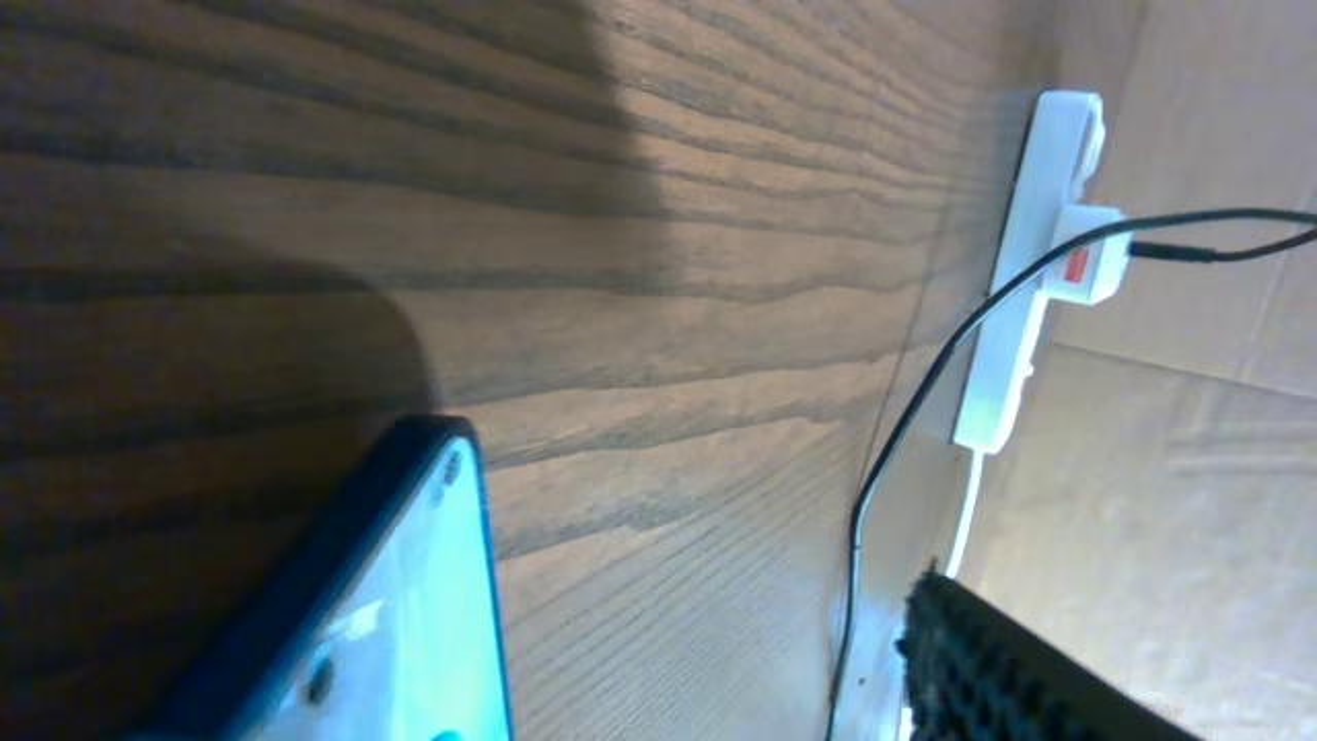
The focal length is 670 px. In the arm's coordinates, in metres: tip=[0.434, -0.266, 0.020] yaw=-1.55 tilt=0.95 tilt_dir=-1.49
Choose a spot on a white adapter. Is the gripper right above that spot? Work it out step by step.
White adapter: pixel (1066, 132)
Where the gripper would land: (509, 529)
Error right in the picture ≈ 0.360 m
Error up in the picture ≈ 0.049 m
Picture right, in the arm's axes = (cos(yaw), sin(yaw)) = (cos(-1.55), sin(-1.55)) = (0.021, -1.000)
Picture up, in the arm's axes = (-sin(yaw), cos(yaw)) = (1.000, 0.021)
Move = error right * picture right + error up * picture up = 0.360 * (0.021, -1.000) + 0.049 * (1.000, 0.021) = (0.057, -0.359) m
New position = tip + move = (0.434, -0.266) + (0.057, -0.359) = (0.491, -0.625) m
Length of the move = sqrt(0.057^2 + (-0.359)^2) = 0.363 m
Lined up (within 0.02 m)? 0.363 >= 0.02, so no
